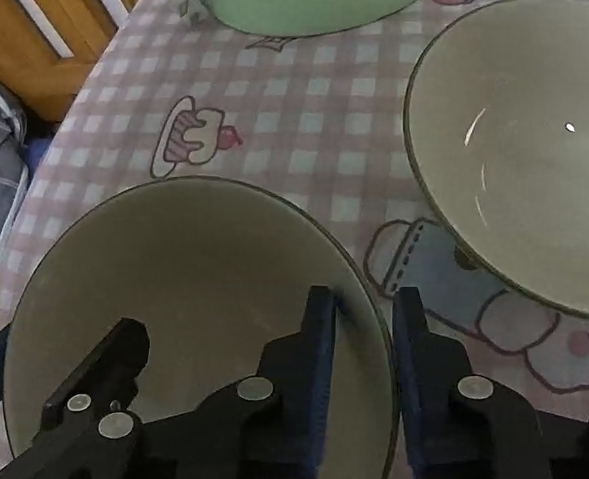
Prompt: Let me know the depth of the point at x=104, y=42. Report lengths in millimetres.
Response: about 533 mm

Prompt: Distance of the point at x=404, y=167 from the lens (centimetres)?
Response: about 20.0 cm

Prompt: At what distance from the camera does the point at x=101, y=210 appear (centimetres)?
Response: about 14.0 cm

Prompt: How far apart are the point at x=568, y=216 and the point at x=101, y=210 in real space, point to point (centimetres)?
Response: about 17.5 cm

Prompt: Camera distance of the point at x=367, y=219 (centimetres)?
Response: about 19.4 cm

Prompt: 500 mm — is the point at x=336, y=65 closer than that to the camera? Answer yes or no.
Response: yes

